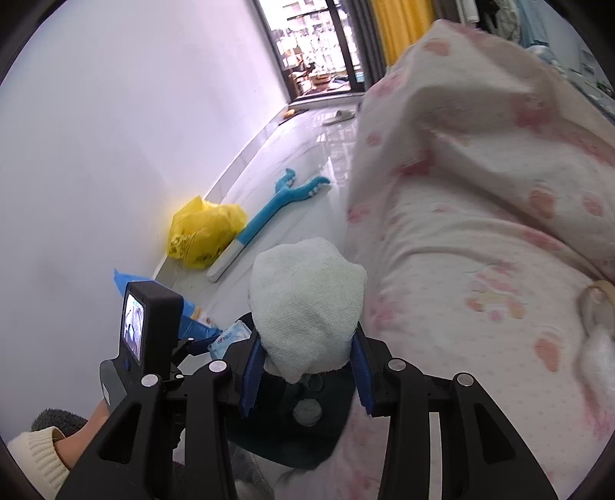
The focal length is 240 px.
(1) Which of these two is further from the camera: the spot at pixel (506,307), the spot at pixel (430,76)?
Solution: The spot at pixel (430,76).
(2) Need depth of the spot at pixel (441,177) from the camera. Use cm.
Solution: About 22.5 centimetres.
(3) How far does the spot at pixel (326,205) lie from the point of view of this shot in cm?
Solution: About 92.0 centimetres.
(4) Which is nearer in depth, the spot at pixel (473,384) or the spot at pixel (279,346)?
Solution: The spot at pixel (473,384).
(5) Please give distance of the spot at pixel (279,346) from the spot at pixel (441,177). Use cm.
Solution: About 24.5 centimetres.
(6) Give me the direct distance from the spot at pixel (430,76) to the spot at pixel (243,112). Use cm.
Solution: About 147.5 centimetres.
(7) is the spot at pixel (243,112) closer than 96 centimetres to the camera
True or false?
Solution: False.
